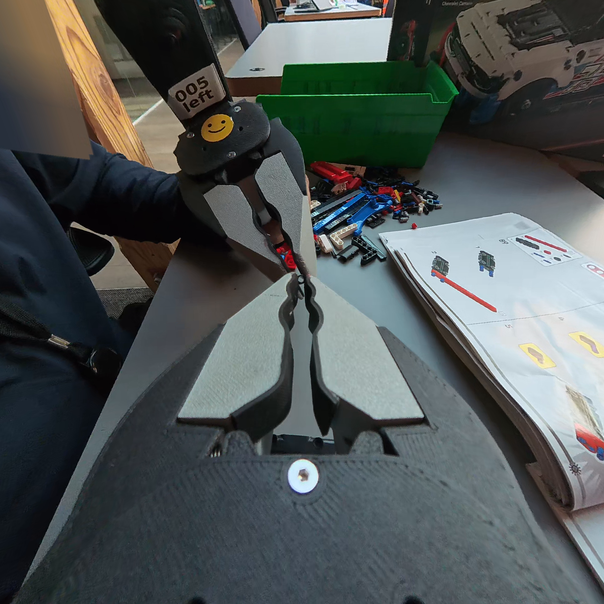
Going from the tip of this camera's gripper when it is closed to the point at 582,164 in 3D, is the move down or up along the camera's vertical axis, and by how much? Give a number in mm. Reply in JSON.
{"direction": "up", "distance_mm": 209}

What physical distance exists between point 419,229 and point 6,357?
0.415 m

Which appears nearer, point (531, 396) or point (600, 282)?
point (531, 396)

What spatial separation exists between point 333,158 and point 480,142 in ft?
0.978

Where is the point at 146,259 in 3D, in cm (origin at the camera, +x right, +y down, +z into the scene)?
(-59.6, -16.4, 97.3)

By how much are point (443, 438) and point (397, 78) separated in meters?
0.643

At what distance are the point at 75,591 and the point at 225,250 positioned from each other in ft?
1.011

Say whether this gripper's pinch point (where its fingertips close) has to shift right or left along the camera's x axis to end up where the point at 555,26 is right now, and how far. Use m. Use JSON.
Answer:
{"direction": "right", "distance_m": 0.362}

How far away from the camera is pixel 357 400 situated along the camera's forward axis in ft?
0.225

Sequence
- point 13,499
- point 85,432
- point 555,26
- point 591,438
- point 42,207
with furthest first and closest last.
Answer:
point 555,26
point 42,207
point 85,432
point 13,499
point 591,438

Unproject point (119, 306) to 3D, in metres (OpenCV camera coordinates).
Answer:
(-0.834, 0.021, 1.158)

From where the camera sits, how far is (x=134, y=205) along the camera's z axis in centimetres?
31.3

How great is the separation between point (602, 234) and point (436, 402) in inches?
16.46

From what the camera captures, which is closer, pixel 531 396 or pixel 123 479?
pixel 123 479

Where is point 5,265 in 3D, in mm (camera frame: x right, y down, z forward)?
(-241, -30, 206)

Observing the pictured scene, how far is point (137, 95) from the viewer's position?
333.8 cm

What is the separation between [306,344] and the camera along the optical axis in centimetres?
23.2

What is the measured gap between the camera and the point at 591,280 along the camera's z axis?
0.813ft

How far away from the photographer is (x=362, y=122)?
37.8 centimetres

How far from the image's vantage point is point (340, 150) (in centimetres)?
41.8

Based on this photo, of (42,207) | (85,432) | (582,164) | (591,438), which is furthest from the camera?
(582,164)

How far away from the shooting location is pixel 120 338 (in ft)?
1.014

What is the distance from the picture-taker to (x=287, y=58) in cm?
65.9

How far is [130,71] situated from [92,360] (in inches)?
201.69

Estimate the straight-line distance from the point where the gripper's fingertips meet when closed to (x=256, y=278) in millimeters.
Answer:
144

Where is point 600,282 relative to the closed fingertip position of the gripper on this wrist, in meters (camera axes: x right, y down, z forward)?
(0.288, -0.004, 0.091)
